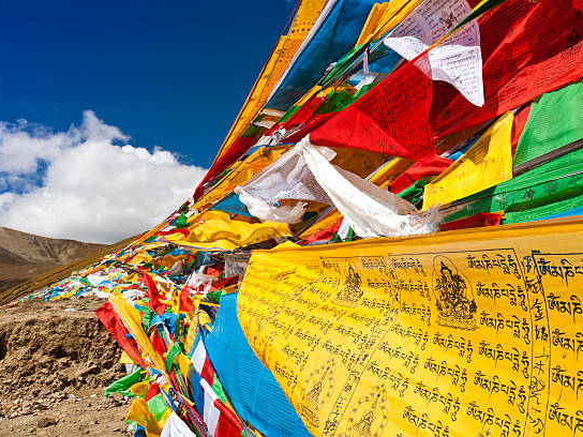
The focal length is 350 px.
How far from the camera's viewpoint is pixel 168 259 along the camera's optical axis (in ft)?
21.5

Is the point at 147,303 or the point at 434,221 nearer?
the point at 434,221

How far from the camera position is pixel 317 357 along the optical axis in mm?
1185

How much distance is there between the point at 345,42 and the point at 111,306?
381 centimetres

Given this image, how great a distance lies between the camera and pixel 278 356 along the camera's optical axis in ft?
4.43

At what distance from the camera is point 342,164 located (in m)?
2.71

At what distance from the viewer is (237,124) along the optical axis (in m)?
3.99

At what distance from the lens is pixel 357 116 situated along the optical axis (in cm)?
184

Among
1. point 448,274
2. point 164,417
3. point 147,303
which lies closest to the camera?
point 448,274

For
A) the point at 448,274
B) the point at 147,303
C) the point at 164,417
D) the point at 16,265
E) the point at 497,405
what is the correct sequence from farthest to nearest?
the point at 16,265, the point at 147,303, the point at 164,417, the point at 448,274, the point at 497,405

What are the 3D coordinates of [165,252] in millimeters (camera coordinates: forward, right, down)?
(6282, -2215, 597)

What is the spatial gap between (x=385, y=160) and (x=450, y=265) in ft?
6.03

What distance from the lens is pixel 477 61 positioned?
4.67 ft

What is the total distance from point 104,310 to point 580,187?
4.52 meters

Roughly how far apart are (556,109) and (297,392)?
5.02ft

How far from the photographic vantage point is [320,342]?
1217 mm

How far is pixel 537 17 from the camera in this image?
143cm

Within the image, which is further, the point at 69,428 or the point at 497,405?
the point at 69,428

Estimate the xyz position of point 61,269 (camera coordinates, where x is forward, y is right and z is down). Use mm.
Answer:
(19829, -12640, 2807)

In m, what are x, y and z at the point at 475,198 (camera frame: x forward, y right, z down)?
(1.36, 0.73, -0.08)

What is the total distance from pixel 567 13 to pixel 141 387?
3692mm

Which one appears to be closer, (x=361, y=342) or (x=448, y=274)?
(x=448, y=274)

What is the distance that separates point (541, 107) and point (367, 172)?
1.30 metres
